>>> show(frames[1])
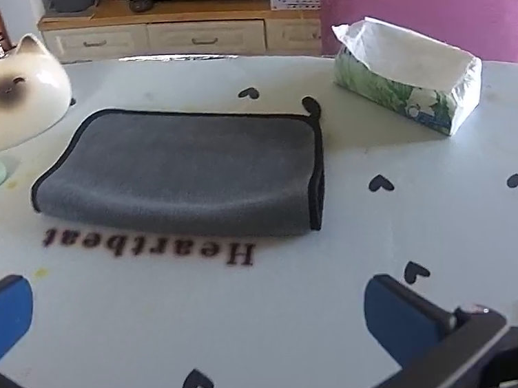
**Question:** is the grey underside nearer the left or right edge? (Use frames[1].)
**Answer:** left

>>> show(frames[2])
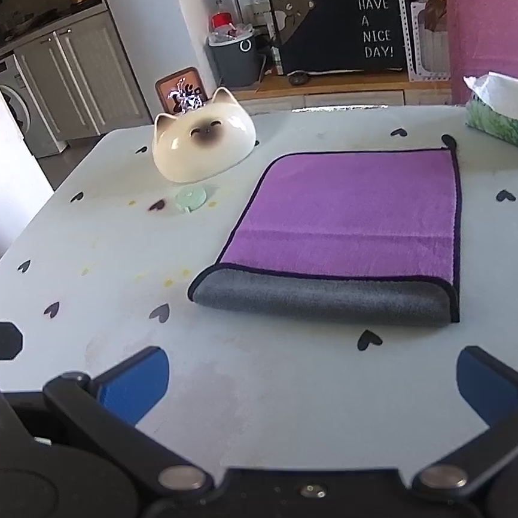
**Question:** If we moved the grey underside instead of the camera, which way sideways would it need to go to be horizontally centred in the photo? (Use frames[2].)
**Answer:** left

